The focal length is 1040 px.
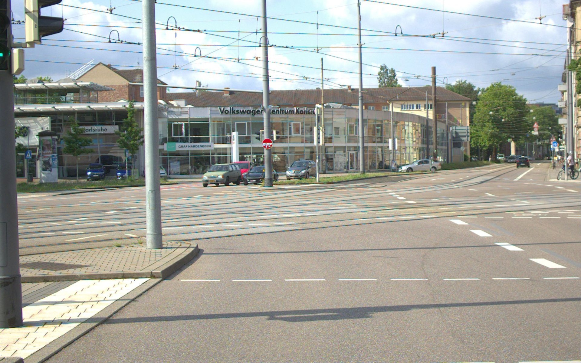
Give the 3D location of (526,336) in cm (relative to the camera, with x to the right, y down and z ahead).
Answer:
(214, 142, 930)

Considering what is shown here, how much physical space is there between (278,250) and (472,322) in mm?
8233

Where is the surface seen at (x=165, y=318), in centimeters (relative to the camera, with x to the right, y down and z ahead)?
(-121, 138, 1024)

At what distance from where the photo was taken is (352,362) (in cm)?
807

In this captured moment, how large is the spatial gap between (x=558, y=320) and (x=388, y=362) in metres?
2.95

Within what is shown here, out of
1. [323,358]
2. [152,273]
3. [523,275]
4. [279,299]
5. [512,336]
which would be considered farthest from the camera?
[523,275]

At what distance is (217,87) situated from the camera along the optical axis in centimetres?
5901

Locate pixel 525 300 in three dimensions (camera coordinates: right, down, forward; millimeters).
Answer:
(2717, 1398, 11879)

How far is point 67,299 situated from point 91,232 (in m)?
11.7

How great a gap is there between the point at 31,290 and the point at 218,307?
2.77m

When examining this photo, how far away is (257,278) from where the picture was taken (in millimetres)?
14027

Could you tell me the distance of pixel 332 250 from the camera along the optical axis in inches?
719

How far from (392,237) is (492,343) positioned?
483 inches

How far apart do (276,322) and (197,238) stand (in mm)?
10593

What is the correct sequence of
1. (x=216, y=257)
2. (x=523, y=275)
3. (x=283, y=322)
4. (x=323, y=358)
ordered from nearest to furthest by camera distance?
(x=323, y=358) < (x=283, y=322) < (x=523, y=275) < (x=216, y=257)

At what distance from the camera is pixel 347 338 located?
9242 millimetres

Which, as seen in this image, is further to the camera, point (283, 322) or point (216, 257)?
point (216, 257)

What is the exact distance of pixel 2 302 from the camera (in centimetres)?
1160

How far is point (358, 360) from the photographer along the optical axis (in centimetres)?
815

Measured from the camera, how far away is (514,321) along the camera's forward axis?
1009 centimetres

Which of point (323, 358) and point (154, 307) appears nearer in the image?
point (323, 358)

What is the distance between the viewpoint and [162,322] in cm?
1011

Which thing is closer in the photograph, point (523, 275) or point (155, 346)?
point (155, 346)
